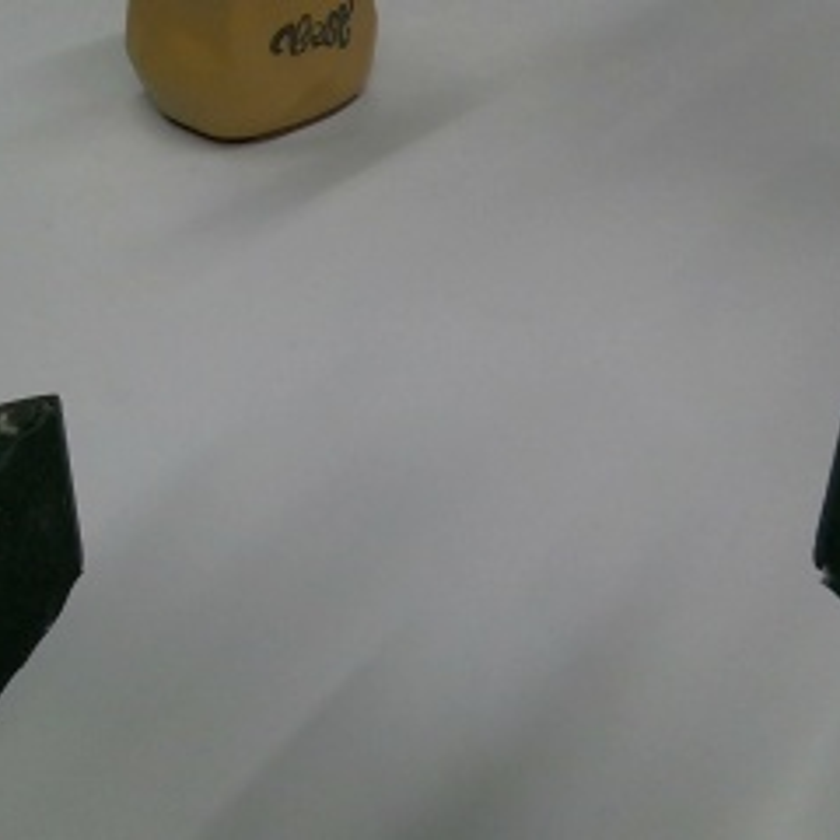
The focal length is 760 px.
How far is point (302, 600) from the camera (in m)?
0.151
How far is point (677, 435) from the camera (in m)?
0.187
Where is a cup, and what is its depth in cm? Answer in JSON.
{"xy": [250, 61], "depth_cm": 22.9}
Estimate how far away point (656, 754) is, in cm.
13.7
